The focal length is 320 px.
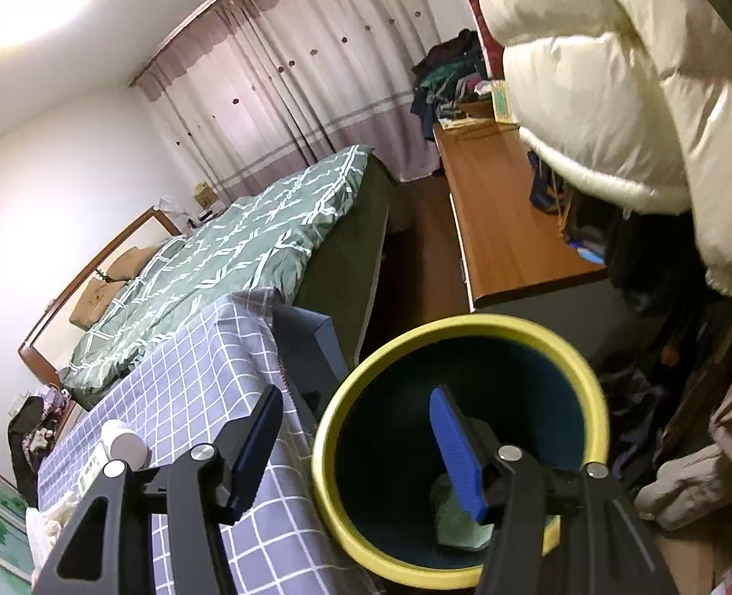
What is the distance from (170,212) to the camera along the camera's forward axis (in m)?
2.693

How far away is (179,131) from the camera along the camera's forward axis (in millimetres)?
2578

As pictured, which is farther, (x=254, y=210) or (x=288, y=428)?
(x=254, y=210)

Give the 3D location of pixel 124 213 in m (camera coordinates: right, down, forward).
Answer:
(-2.239, -0.827, 2.215)

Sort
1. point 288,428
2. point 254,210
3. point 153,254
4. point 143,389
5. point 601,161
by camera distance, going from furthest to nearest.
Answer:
point 153,254 > point 254,210 > point 143,389 > point 288,428 > point 601,161

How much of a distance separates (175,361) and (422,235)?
1.767 meters

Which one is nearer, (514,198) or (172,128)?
(514,198)

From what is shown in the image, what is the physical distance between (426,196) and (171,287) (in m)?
1.888

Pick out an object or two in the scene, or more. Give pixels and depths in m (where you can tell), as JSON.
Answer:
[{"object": "pale green crumpled scrap", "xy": [453, 527], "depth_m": 0.295}, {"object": "bed", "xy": [236, 240]}]

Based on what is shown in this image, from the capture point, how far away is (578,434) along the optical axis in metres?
0.185

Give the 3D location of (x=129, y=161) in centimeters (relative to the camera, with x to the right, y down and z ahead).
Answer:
(-233.6, -140.1, 225.8)

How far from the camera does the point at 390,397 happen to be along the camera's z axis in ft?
1.005

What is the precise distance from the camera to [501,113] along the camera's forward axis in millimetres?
1157

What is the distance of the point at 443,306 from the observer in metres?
1.406

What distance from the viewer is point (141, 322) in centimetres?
124.2

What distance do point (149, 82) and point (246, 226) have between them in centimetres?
272.7

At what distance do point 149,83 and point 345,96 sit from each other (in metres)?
2.253

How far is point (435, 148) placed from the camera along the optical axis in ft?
8.016
